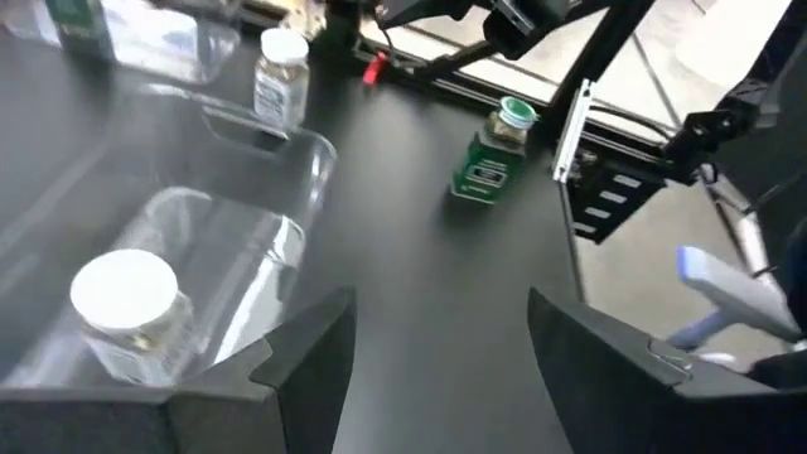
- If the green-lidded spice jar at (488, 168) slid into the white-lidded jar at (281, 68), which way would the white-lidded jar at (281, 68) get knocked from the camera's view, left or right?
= left
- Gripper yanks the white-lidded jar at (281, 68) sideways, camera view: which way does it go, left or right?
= right
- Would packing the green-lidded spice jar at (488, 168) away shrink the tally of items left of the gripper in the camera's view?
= no
